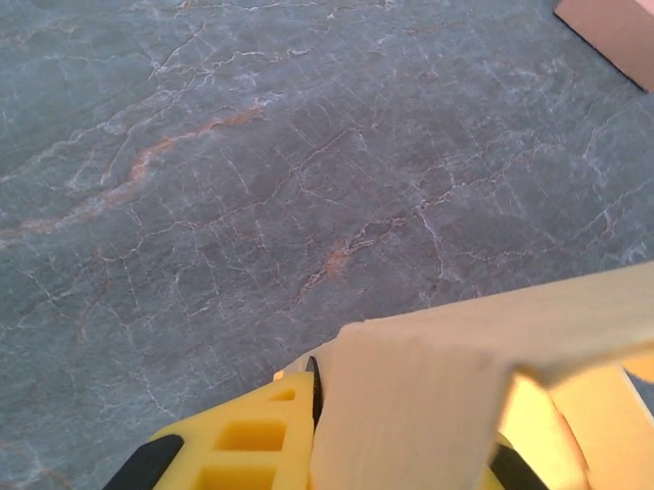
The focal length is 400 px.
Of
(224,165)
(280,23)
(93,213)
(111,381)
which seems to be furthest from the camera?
(280,23)

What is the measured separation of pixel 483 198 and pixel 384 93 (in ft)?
0.308

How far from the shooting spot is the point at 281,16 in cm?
26.6

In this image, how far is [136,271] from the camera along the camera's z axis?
0.626 ft

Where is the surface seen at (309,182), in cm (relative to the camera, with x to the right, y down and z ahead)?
(-0.7, -3.6, 22.9)

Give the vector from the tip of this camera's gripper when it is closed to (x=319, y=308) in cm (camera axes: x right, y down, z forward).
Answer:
(-0.3, -0.3, 11.2)

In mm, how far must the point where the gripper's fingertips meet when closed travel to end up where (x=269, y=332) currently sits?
106

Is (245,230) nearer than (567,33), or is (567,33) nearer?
(245,230)

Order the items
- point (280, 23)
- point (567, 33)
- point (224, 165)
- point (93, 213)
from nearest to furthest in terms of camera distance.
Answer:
point (93, 213), point (224, 165), point (280, 23), point (567, 33)

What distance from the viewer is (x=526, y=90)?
0.297 meters

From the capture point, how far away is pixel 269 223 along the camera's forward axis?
0.704 feet

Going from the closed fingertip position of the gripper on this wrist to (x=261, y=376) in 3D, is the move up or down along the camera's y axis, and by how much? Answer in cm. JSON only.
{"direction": "down", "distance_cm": 2.6}

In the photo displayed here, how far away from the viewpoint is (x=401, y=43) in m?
0.283

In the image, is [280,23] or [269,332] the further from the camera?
[280,23]

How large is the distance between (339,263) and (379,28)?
7.10 inches

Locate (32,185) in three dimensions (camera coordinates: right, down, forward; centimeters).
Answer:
(-14.1, -2.9, 19.3)

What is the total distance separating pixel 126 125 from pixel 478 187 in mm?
211

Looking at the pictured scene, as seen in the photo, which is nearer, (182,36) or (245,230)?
(245,230)

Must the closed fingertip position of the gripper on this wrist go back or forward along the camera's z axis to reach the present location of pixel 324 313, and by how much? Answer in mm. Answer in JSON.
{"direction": "forward", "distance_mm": 111}

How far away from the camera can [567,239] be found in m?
0.258

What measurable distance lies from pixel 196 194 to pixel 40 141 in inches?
3.21

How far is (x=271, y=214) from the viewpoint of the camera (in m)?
0.216

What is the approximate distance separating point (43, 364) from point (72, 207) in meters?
0.074

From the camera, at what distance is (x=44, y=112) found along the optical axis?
207mm

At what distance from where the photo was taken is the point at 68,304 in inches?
7.06

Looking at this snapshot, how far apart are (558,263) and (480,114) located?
112 mm

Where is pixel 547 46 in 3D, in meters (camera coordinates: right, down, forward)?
(0.181, -0.161, 0.320)
